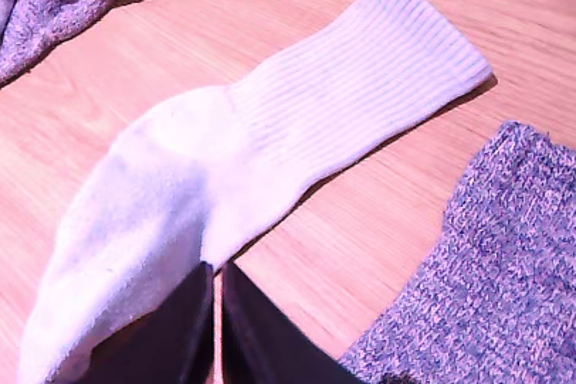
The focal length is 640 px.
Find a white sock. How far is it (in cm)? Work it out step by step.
Location: (217, 163)
Edges: (35, 302), (434, 9)
Size in the image = sqrt((434 - 35)**2 + (302 - 9)**2) = 495 px
Actual size ~ 20.4 cm
Distance = focal length * actual size / size in the image = 640 * 20.4 / 495 = 26.4 cm
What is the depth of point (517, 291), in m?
0.217
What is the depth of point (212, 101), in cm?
29.3
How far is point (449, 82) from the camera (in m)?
0.268
